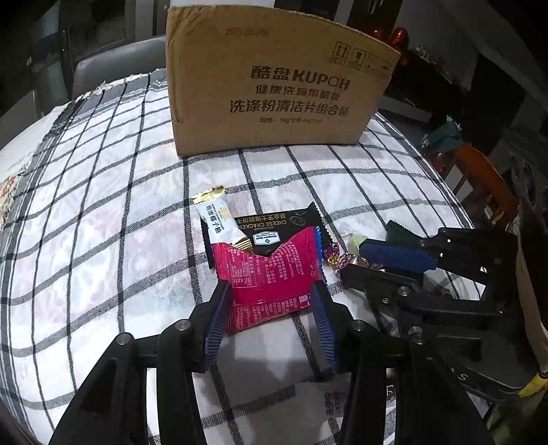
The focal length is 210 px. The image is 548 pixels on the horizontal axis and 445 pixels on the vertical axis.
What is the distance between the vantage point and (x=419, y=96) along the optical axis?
201.6 centimetres

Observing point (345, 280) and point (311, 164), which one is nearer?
point (345, 280)

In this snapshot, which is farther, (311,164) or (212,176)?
(311,164)

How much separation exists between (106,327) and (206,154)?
0.180 metres

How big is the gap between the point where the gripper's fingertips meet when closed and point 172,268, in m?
0.069

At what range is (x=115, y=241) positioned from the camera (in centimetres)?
13.4

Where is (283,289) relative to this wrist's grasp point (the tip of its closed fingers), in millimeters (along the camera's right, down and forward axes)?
(7, -1, -8)

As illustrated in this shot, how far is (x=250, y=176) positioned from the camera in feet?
0.628

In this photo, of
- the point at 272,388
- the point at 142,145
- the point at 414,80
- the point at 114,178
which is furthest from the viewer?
the point at 414,80

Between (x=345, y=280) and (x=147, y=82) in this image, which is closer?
(x=345, y=280)

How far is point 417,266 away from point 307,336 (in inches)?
3.46

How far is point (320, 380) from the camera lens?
0.109 meters

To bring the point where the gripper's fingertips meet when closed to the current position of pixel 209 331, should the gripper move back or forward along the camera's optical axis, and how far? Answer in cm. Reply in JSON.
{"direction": "back", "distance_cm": 5.4}

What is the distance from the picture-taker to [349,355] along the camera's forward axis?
0.066 m

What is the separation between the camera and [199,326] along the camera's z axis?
0.078 metres

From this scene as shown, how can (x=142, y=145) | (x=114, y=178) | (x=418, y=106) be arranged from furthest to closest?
(x=418, y=106) > (x=142, y=145) > (x=114, y=178)

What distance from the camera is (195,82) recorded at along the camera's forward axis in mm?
125

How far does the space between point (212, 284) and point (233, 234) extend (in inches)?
1.43

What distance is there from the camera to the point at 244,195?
6.97 inches

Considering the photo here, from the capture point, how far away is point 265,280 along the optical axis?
122 millimetres

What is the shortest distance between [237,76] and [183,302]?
17.3cm

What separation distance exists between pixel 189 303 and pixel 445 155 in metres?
0.600

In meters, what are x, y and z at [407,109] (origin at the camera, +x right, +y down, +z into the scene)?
(1.859, -1.693, 2.057)

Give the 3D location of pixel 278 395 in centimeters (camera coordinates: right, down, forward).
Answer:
(0.5, 10.0, 10.1)

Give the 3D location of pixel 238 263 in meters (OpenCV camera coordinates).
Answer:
(-0.020, 0.018, 0.123)

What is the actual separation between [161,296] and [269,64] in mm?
192

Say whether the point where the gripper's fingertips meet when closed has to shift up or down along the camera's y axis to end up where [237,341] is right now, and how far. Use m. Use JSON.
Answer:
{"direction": "down", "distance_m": 0.032}
